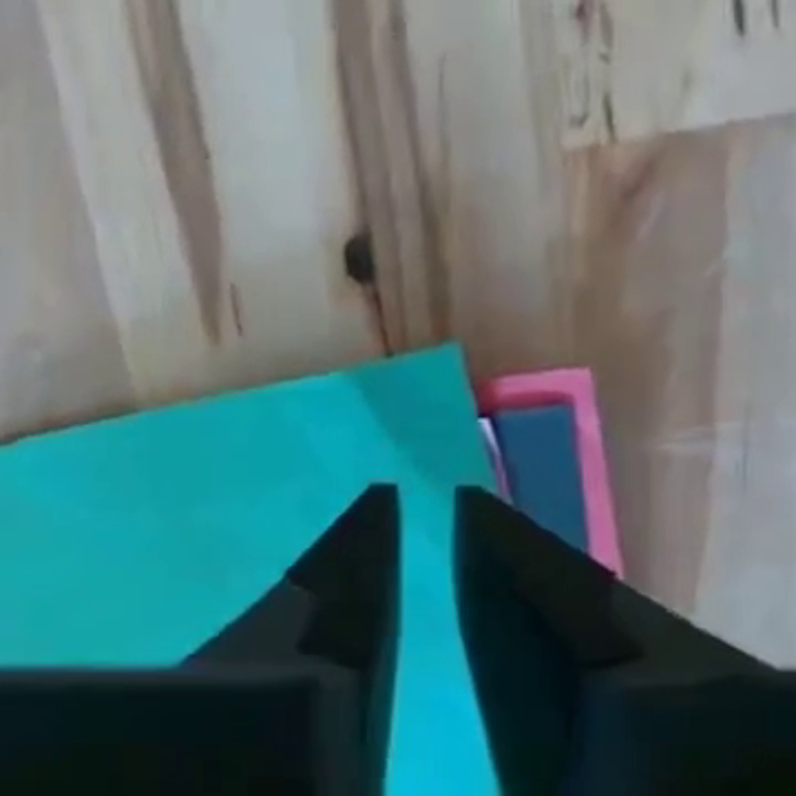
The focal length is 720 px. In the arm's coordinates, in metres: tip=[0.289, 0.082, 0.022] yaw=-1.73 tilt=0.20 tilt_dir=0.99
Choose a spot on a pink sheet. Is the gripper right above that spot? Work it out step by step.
Pink sheet: at (593, 461)
Where the gripper would land: (452, 457)
Offset right in the image ≈ 0.025 m
Offset up in the image ≈ 0.000 m
Image right, in the arm's axes = (cos(yaw), sin(yaw)) = (cos(-1.73), sin(-1.73)) = (-0.159, -0.987)
Image up, in the arm's axes = (-sin(yaw), cos(yaw)) = (0.987, -0.159)
Move = offset right × image right + offset up × image up = 0.025 × (-0.159, -0.987) + 0.000 × (0.987, -0.159) = (-0.004, -0.025) m
New position = tip + move = (0.289, 0.082) + (-0.004, -0.025) = (0.285, 0.057) m
Length of the move = √((-0.004)² + (-0.025)²) = 0.025 m
Lined up (within 0.02 m)? 0.025 ≥ 0.02, so no
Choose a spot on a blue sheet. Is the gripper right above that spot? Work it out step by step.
Blue sheet: at (542, 469)
Where the gripper would land: (452, 457)
Offset right in the image ≈ 0.016 m
Offset up in the image ≈ -0.001 m
Image right, in the arm's axes = (cos(yaw), sin(yaw)) = (cos(-1.73), sin(-1.73)) = (-0.159, -0.987)
Image up, in the arm's axes = (-sin(yaw), cos(yaw)) = (0.987, -0.159)
Move = offset right × image right + offset up × image up = 0.016 × (-0.159, -0.987) + (-0.001) × (0.987, -0.159) = (-0.004, -0.016) m
New position = tip + move = (0.289, 0.082) + (-0.004, -0.016) = (0.285, 0.066) m
Length of the move = √((-0.004)² + (-0.016)²) = 0.016 m
Lined up (within 0.02 m)? 0.016 < 0.02, so yes
